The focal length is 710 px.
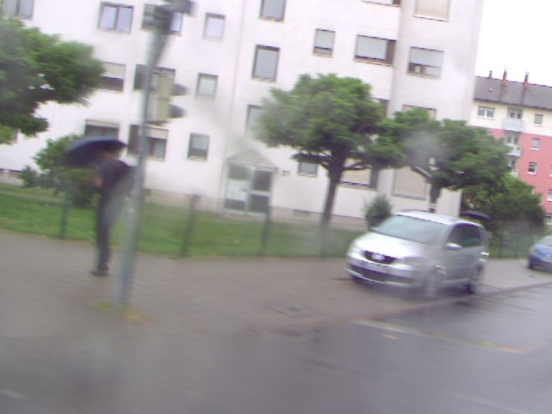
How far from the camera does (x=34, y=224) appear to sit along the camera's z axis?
1515 cm

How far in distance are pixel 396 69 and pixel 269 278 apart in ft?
75.4

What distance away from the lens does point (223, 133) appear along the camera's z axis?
33854 mm

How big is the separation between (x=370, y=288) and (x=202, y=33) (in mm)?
22473

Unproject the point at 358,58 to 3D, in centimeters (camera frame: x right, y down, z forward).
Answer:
(444, -759, 3737)

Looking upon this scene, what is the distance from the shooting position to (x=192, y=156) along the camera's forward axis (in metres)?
34.0

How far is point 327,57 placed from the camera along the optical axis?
33.2 metres

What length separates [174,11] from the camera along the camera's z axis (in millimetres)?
8603

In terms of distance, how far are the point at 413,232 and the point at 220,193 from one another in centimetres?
1889

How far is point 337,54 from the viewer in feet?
109

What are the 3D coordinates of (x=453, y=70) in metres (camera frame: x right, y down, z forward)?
(8.58, -6.34, 33.34)

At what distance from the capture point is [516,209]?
38.7 metres

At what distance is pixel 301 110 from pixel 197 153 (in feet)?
47.9

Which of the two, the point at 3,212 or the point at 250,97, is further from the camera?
the point at 250,97

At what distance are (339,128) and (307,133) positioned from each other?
0.93 meters

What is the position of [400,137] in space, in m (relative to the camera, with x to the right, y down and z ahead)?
(4.86, -2.61, 27.08)

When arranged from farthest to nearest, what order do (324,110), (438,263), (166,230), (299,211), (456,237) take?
1. (299,211)
2. (324,110)
3. (166,230)
4. (456,237)
5. (438,263)

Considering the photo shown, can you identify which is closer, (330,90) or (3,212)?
(3,212)

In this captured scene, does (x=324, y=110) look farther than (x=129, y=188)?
Yes

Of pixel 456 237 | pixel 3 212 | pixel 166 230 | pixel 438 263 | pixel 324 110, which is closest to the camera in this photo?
pixel 438 263

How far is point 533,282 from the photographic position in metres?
20.9

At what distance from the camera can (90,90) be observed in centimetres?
1919

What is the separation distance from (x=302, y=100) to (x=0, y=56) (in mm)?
8023
